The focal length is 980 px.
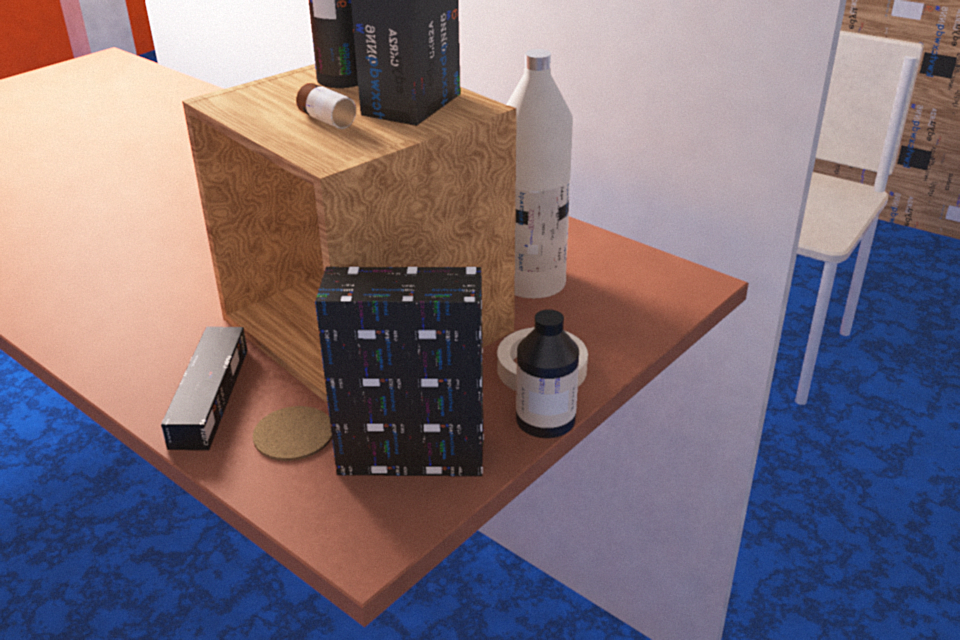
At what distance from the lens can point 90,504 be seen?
7.517 feet

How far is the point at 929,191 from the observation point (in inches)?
128.89

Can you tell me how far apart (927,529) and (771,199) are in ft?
4.014

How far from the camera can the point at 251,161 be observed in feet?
3.801

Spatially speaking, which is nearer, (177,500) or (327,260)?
(327,260)

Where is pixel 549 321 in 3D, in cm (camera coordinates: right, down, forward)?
(7.1, 0.2, 99.1)

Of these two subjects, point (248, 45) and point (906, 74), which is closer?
point (248, 45)

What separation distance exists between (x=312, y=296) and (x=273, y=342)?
108 millimetres

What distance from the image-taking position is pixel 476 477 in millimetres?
996

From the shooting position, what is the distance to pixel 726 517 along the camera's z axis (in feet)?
5.480

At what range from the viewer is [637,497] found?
1.800 m

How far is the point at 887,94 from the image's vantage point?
2457 millimetres

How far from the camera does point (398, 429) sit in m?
0.963

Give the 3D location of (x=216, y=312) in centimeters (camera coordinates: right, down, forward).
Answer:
(-33.9, -1.0, 125.6)

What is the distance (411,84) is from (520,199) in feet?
0.849

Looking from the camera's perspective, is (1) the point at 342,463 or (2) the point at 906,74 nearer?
(1) the point at 342,463

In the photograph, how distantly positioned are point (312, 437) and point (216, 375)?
13.6 centimetres
